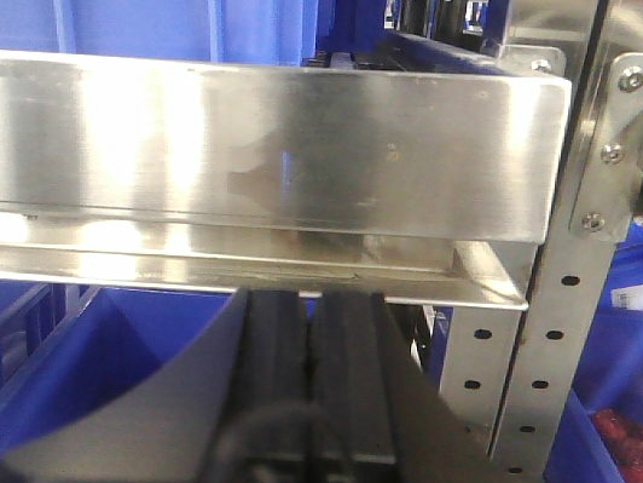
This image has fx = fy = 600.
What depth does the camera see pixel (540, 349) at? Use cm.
45.9 cm
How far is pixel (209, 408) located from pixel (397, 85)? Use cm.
18.1 cm
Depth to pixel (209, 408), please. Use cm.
7.8 cm
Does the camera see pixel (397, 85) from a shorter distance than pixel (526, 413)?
yes
